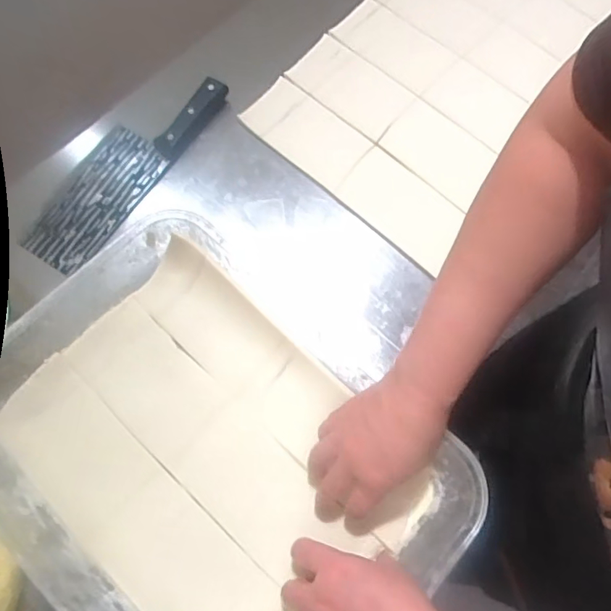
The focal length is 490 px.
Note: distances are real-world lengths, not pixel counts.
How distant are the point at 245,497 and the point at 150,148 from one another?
15.28 inches

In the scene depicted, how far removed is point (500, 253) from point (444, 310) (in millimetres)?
52

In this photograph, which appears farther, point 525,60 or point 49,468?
point 525,60

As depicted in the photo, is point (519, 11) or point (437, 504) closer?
point (437, 504)

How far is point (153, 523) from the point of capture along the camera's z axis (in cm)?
41.2

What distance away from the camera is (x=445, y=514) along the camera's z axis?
400mm

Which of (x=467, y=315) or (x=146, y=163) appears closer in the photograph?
(x=467, y=315)

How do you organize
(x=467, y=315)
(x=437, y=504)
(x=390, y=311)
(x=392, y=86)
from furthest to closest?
(x=392, y=86) > (x=390, y=311) > (x=437, y=504) > (x=467, y=315)

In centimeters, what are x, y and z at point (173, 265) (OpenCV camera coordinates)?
(-13.2, -4.0, 48.5)

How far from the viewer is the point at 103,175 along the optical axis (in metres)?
0.54

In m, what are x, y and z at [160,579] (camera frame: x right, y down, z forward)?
(-0.117, 0.222, 0.395)

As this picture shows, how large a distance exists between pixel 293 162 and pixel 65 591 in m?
0.45

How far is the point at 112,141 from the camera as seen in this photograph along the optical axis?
1.813ft

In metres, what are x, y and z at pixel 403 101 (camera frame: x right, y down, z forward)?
(0.118, -0.245, 0.587)

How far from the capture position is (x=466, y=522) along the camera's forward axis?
377 mm

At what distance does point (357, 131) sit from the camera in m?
0.57

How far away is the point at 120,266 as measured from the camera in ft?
1.50

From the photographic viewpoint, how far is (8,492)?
0.39 metres

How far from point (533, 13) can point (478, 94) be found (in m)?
0.17

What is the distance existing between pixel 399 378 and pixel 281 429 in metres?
0.15

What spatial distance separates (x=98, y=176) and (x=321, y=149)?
25.0cm

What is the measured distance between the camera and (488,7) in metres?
0.65

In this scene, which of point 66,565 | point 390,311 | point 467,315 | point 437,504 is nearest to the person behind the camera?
point 467,315
